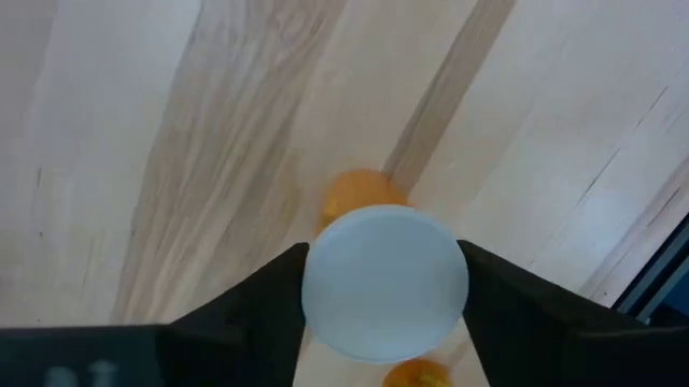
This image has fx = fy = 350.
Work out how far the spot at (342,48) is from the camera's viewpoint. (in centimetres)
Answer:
13.2 cm
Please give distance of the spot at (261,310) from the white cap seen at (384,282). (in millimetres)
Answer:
34 mm
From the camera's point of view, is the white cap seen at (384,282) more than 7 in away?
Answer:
no
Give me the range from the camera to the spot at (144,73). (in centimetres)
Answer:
12.9 cm
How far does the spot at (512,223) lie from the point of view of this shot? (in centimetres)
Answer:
15.9 cm
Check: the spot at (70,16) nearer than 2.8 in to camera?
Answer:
no
